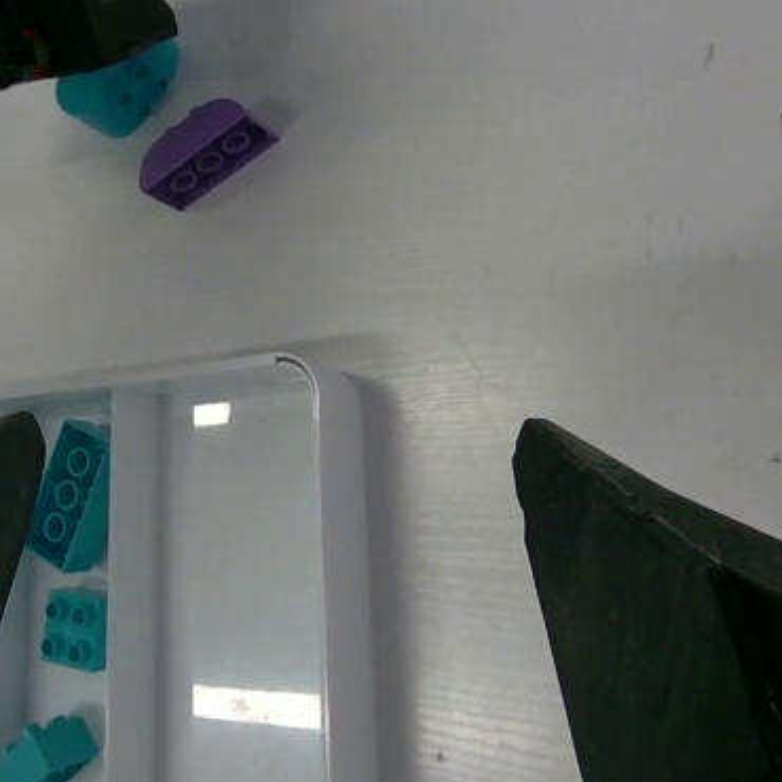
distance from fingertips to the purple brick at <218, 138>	26.1 centimetres
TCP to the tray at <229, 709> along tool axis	2.1 centimetres
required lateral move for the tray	left
